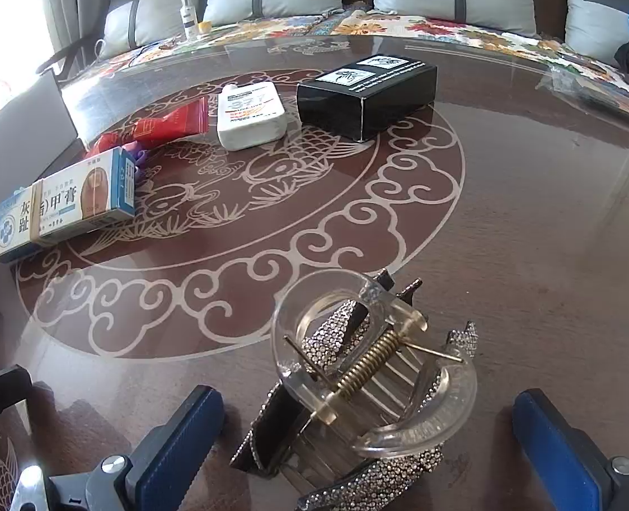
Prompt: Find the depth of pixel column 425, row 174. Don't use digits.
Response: nineteen centimetres

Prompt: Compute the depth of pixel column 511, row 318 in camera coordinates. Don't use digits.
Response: twelve centimetres

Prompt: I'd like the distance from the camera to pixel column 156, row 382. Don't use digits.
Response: twelve centimetres

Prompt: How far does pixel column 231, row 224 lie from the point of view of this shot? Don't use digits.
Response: eighteen centimetres

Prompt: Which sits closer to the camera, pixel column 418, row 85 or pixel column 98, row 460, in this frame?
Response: pixel column 98, row 460

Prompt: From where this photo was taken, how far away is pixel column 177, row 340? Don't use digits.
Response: thirteen centimetres

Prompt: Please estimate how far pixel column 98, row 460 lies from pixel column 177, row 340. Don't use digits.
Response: six centimetres

